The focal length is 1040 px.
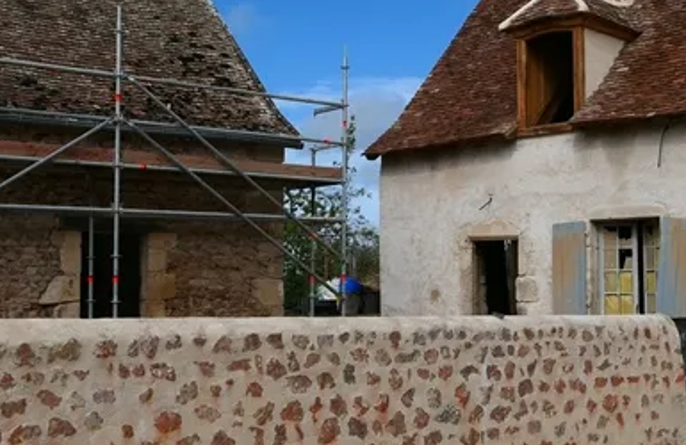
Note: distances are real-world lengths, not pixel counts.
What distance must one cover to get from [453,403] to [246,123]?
6.82 m

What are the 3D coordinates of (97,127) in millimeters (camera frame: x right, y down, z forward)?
(-2614, -1017, 11321)

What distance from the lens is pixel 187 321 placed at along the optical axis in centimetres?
648

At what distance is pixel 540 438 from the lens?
27.1 feet

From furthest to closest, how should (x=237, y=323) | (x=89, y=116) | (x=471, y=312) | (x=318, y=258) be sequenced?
(x=318, y=258) → (x=471, y=312) → (x=89, y=116) → (x=237, y=323)

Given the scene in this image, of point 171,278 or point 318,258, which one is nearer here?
point 171,278

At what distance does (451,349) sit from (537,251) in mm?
6542

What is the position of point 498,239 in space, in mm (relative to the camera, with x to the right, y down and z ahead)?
(2177, 238, 14459)

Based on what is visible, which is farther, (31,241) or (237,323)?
(31,241)

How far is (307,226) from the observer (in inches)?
523

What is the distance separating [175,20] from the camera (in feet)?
49.0

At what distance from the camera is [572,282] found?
516 inches

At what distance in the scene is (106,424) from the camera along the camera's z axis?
5898mm

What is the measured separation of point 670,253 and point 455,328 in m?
5.40

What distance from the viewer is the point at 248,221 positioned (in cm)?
1291

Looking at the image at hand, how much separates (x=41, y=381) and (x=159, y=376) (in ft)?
2.32

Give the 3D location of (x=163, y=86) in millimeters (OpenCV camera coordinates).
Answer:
(-2265, -1725, 13359)

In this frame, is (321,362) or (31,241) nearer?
(321,362)

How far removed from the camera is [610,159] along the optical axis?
13112mm

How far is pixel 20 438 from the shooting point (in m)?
5.60

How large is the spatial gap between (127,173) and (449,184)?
15.8 ft

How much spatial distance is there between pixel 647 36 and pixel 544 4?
60.8 inches

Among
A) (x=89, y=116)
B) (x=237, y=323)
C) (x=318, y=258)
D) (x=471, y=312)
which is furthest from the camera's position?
(x=318, y=258)
